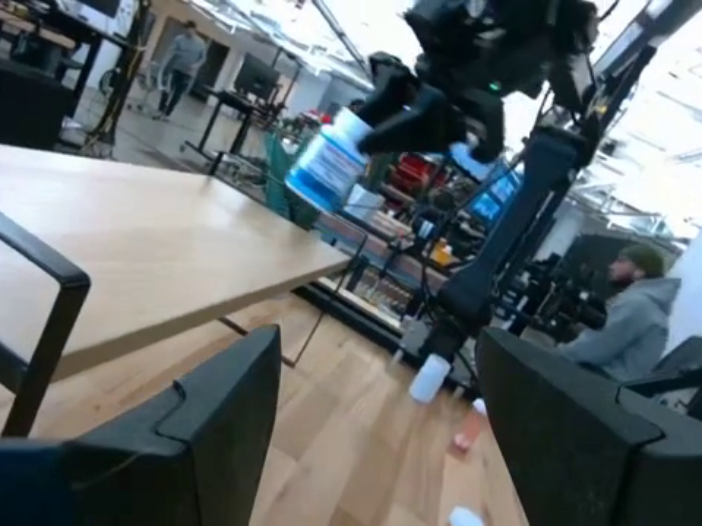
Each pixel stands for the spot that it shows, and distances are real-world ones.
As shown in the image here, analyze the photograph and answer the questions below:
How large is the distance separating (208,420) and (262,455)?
3.1cm

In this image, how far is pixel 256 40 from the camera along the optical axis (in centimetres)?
442.6

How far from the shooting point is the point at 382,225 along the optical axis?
202.1 centimetres

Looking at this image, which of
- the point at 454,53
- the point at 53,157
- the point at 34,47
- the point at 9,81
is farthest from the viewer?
the point at 34,47

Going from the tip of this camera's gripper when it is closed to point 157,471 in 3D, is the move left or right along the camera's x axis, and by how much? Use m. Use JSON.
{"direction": "left", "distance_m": 0.028}

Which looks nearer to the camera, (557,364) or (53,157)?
(557,364)

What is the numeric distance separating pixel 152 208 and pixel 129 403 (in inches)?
6.11

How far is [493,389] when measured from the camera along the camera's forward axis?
0.317 feet

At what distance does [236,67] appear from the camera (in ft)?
14.76

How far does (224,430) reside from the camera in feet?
0.22

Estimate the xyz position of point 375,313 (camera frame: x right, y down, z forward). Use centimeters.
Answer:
(4.3, 9.0, 84.9)

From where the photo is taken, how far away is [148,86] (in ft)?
15.19

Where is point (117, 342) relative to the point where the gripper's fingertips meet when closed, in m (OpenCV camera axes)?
(-0.099, 0.011, 0.071)

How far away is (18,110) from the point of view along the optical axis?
2947 millimetres

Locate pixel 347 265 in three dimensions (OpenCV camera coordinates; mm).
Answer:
(-4, 2, 510)

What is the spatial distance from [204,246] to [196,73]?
4.79 m

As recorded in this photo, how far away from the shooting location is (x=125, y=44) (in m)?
4.38

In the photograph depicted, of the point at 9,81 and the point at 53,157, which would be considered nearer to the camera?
the point at 53,157

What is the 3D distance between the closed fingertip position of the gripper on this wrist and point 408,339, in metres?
0.68

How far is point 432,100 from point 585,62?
5.45 inches

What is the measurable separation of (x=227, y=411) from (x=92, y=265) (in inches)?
7.34

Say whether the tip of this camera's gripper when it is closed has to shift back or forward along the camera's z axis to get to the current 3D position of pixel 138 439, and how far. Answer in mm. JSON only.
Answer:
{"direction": "back", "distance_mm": 52}

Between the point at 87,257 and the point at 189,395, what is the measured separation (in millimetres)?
187

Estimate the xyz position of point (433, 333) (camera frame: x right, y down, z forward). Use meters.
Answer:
(0.132, 0.114, 0.761)

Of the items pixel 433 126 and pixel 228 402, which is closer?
pixel 228 402

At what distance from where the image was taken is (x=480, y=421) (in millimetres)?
568

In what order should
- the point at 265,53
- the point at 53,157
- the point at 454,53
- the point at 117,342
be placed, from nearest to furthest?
the point at 117,342
the point at 53,157
the point at 454,53
the point at 265,53
